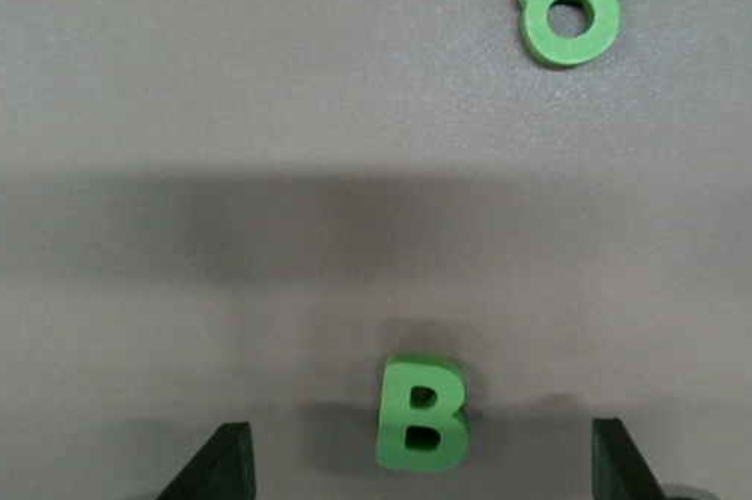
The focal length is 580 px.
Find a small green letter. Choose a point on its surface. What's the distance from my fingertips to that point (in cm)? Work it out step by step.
Where the fingertips would meet: at (423, 430), depth: about 16.4 cm
Small green letter: at (423, 433), depth: about 16.1 cm
Ahead = object depth - fingertip depth = 16.1 - 16.4 = -0.3 cm
Right of the fingertips: about 0.0 cm
Down from the fingertips: about 0.0 cm
Straight-line distance = sqrt(ahead^2 + right^2 + down^2) = sqrt((-0.3)^2 + 0.0^2 + 0.0^2) = 0.3 cm
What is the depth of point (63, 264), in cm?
15.3
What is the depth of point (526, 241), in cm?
15.7
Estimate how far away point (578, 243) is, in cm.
15.8
